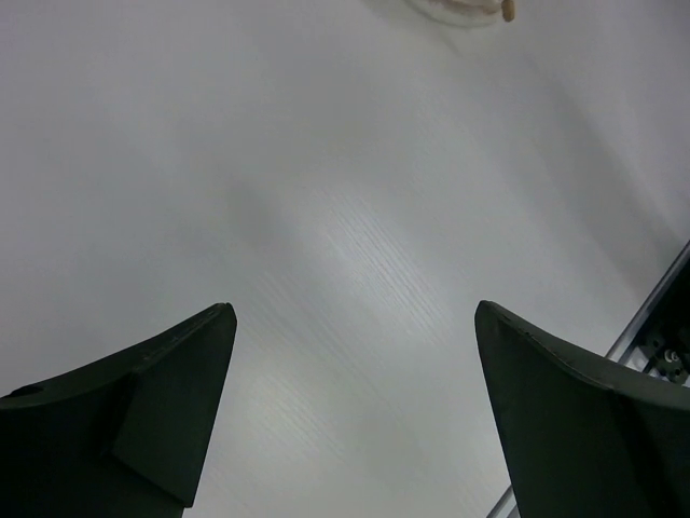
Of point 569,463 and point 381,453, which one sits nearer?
point 569,463

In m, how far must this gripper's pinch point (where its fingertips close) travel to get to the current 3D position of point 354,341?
0.179

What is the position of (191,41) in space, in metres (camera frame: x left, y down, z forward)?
(0.115, -0.157, 0.301)

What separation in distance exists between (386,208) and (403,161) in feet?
0.145

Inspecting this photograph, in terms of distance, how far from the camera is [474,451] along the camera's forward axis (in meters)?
0.350

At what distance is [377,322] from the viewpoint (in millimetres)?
331

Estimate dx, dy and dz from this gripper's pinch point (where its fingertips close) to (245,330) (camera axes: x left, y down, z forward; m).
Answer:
(0.075, 0.031, 0.148)

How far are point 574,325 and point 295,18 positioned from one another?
0.364m

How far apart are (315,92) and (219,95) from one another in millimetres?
73

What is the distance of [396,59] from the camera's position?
35.4cm

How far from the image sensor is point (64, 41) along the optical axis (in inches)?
10.81

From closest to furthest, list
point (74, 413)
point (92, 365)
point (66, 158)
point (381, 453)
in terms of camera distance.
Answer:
point (74, 413) < point (92, 365) < point (66, 158) < point (381, 453)

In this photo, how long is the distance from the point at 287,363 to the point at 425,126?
225 mm

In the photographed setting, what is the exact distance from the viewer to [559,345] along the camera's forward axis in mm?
101

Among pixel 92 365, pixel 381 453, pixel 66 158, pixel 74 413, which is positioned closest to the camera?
pixel 74 413

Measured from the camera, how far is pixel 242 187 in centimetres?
30.5

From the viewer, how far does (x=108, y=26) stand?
11.19 inches

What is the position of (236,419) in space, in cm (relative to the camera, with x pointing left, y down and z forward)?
(7.9, 11.1, 29.1)

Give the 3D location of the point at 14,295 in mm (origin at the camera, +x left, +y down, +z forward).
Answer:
(206, 22, 255)

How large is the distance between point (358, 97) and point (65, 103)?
0.207 metres

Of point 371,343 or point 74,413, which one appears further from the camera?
point 371,343

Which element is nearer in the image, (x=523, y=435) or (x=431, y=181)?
(x=523, y=435)

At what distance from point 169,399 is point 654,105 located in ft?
1.826

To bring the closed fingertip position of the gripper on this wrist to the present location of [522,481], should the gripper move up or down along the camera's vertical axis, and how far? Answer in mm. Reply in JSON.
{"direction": "down", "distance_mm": 38}

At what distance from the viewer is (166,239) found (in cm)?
28.6

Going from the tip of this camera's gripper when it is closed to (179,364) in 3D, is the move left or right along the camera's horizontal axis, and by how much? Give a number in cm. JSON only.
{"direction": "left", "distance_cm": 4.4}

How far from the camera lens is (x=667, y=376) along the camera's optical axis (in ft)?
1.374
